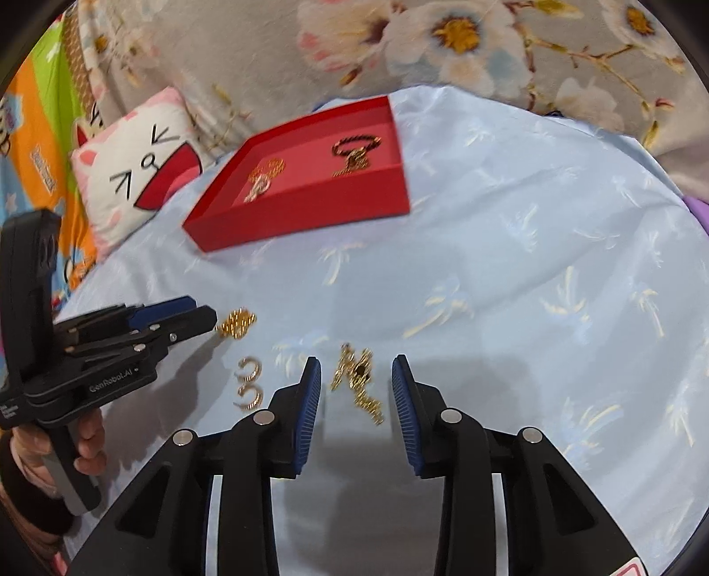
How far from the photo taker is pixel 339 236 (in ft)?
0.787

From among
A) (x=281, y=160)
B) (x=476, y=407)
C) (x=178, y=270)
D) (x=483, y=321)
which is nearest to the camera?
(x=476, y=407)

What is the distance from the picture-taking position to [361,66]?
13.06 inches

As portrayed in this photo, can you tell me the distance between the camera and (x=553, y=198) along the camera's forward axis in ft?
0.638

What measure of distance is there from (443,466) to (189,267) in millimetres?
318

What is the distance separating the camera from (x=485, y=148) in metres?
0.261

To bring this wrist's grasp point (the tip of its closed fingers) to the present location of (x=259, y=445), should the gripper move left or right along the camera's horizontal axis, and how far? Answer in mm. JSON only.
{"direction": "left", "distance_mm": 28}

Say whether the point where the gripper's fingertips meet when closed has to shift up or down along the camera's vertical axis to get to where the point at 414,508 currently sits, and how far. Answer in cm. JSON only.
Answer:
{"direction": "down", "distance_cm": 6.1}

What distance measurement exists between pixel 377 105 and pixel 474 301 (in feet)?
1.135

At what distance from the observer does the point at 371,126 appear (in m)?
0.369

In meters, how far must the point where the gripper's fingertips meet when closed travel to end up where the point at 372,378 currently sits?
0.021

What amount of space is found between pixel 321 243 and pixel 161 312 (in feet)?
0.487

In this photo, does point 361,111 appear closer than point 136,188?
Yes

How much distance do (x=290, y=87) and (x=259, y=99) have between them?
0.077 metres

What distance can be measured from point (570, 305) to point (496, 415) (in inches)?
3.46

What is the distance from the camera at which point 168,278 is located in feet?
0.910

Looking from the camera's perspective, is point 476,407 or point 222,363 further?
point 222,363

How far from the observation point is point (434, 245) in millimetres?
203

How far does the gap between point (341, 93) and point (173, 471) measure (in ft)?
1.763

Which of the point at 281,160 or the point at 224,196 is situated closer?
the point at 224,196

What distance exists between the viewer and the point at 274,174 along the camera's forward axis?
0.356 m

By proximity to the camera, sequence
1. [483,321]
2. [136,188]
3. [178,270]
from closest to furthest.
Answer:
[483,321]
[178,270]
[136,188]

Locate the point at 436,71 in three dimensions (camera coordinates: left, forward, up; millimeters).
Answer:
(-123, 301, 347)

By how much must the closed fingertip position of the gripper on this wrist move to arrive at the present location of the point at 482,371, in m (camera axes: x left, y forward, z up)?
(-0.067, 0.004, -0.003)

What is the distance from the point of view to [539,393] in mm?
115

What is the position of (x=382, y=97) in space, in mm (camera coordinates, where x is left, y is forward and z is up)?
(-38, 329, 299)

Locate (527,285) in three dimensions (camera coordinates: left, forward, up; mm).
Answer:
(-115, 158, 8)
